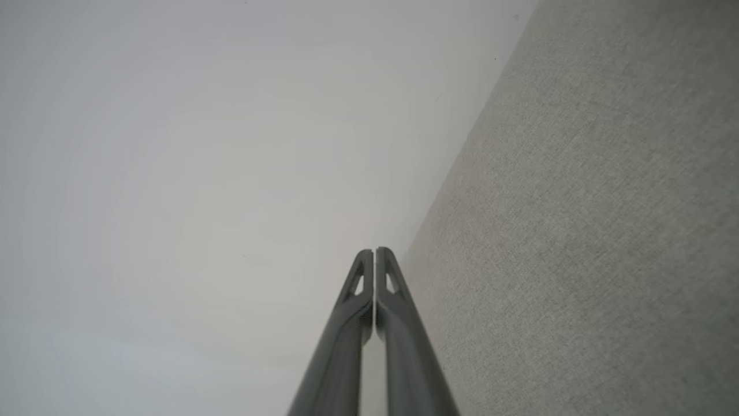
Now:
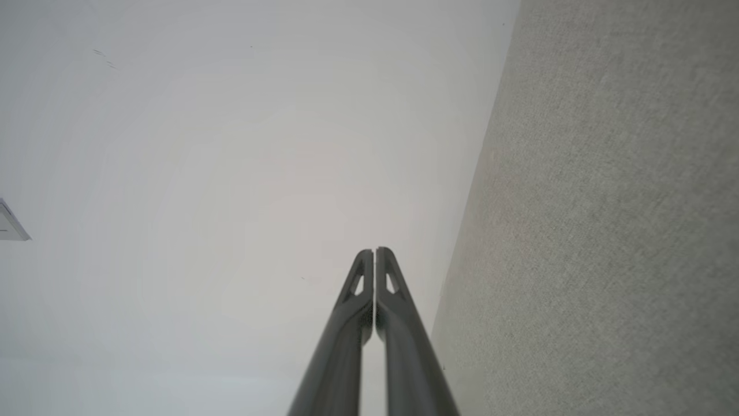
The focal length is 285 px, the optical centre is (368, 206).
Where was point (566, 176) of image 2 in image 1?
[524, 215]
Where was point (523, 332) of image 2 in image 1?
[457, 346]
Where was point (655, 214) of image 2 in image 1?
[593, 265]
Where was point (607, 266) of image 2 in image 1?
[544, 301]
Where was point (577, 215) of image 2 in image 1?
[526, 251]
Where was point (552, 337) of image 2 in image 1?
[483, 354]
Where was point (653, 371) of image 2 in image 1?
[564, 398]
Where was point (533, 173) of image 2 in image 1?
[495, 205]
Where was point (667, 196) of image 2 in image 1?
[606, 253]
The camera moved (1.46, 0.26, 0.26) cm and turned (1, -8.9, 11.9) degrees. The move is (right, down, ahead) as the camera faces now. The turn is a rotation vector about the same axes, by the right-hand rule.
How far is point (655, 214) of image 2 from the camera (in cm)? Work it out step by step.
Same point in image 1: (593, 265)
Lens distortion: too large to triangulate
Estimated depth ≈ 13.1 cm
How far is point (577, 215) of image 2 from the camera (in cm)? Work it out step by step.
Same point in image 1: (526, 251)
Lens distortion: small
With the camera's turn undone = (526, 251) rotated by (-1, 8.9, -11.9) degrees = (597, 219)
Parallax in x = 597 - 577 = 20 px
Pixels from centre = 597 - 368 = 229 px
Depth = (focal length * move right - pixels from centre * move ahead) / parallax = (285 * 1.46 - 229 * 0.26) / 20 = (416.1 - 59.54) / 20 = 356.56 / 20 = 17.8 cm
